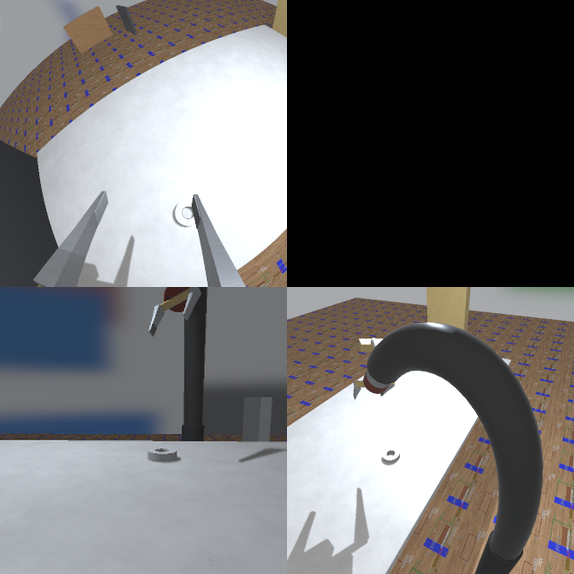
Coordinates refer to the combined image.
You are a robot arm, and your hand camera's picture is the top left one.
Q1. the surface at (130, 65) or the surface at (281, 269) nearer to camera
A1. surface at (281, 269)

Q2. From this vantage point, how far off is the surface at (85, 97) (cm)? Digits only.
A2. 173

Q3. what is distance of the surface at (182, 155) to the camera
(in cm) Digits only.
A3. 42

Q4. How far away from the viewer does the surface at (179, 256) sit (cm)? Digits only.
A4. 31

Q5. How far back from the lens is the surface at (74, 205) (cm)? Digits only.
A5. 46

